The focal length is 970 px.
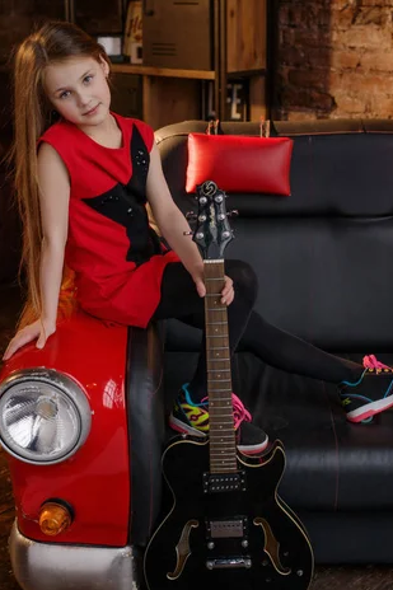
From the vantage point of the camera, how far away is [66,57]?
1.97 m

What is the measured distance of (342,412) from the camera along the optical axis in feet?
7.09

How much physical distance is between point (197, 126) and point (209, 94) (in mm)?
1743

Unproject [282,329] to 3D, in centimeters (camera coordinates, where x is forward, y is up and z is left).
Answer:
(249, -9, -22)

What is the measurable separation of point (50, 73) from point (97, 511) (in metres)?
0.89

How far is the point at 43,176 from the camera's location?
2.03 metres

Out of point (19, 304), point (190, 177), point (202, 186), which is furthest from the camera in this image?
point (19, 304)

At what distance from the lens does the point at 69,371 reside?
1858 millimetres

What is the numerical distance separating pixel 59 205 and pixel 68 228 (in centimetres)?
9

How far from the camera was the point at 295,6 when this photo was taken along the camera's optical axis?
4108 millimetres

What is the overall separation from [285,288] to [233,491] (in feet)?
2.54

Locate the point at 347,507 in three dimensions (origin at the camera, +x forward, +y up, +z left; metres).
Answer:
(2.01, -0.44, -0.31)

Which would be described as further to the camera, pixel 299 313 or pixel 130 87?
pixel 130 87

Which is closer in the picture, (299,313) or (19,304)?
(299,313)

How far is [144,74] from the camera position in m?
4.26

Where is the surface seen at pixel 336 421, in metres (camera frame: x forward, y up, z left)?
(2.12, -0.28, -0.30)

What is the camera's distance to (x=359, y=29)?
13.0ft

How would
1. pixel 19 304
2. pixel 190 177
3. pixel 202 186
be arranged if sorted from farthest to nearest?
pixel 19 304 → pixel 190 177 → pixel 202 186

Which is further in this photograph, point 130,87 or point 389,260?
point 130,87

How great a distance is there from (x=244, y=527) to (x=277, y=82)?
2.74 m

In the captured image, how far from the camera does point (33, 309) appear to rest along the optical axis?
6.85 feet

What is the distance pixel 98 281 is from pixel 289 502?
61 cm

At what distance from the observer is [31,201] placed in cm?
204
